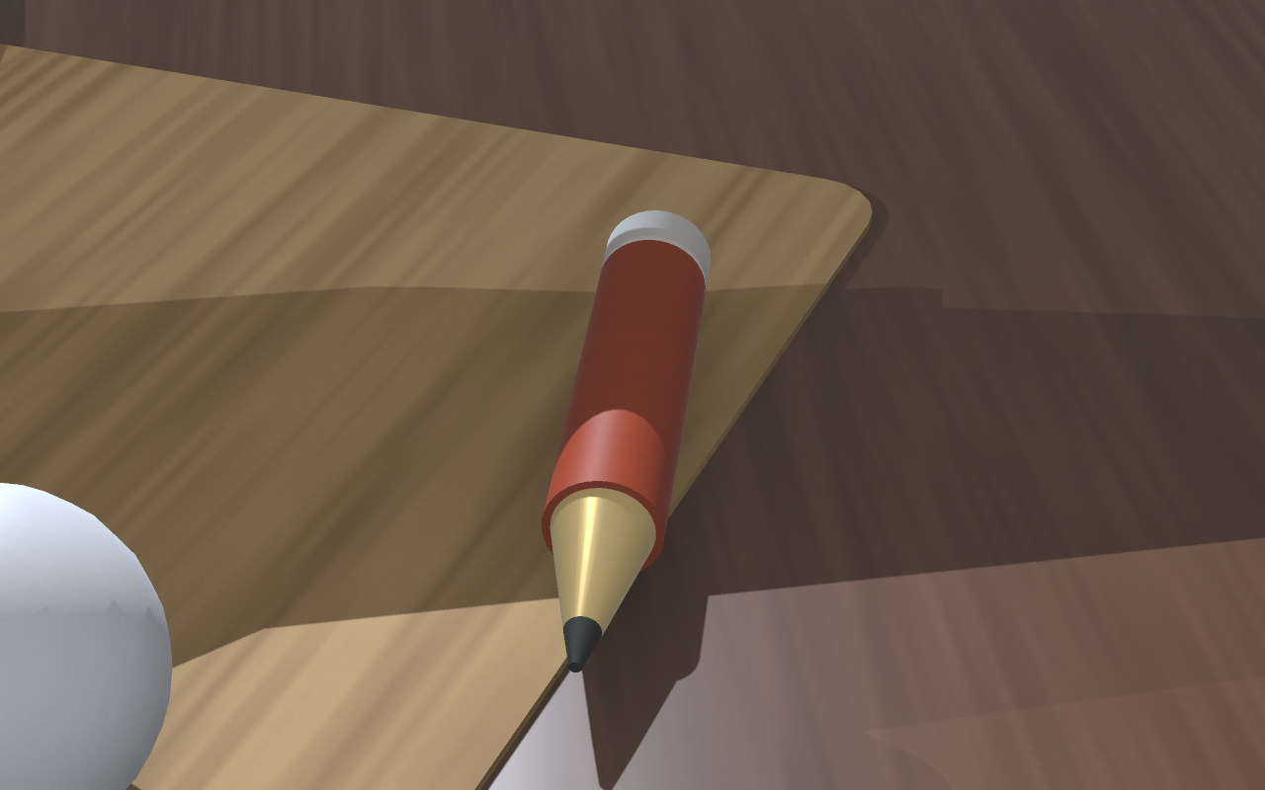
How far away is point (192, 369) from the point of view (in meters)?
0.357

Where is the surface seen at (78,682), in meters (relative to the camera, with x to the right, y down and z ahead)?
(-0.059, 0.031, 0.253)

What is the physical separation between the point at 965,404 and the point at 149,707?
0.432ft

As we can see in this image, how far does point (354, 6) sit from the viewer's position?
0.464 m

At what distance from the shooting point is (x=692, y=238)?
13.93 inches

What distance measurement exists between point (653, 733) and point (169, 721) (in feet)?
0.197

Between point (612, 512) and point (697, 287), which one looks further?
point (697, 287)

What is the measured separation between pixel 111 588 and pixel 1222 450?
0.155 meters

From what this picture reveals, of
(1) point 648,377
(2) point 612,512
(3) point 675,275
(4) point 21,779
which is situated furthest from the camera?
(3) point 675,275

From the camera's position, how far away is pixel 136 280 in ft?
1.245

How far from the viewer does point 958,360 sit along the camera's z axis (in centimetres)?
34.9

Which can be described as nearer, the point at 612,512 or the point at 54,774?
the point at 54,774

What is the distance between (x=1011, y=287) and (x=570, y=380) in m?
0.071

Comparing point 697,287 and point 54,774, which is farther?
point 697,287

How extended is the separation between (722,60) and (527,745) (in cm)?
18.4

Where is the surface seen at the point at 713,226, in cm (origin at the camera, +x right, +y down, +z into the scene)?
(1.3, -2.7, 38.3)

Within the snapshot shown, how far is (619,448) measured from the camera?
30.6cm

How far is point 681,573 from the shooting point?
1.022 ft

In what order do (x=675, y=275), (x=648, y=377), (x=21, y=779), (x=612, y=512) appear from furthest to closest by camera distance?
(x=675, y=275) > (x=648, y=377) > (x=612, y=512) > (x=21, y=779)

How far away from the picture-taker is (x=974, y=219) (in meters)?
0.382

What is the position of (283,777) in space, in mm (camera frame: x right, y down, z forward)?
(-42, 46, 282)

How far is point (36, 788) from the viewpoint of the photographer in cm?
25.3
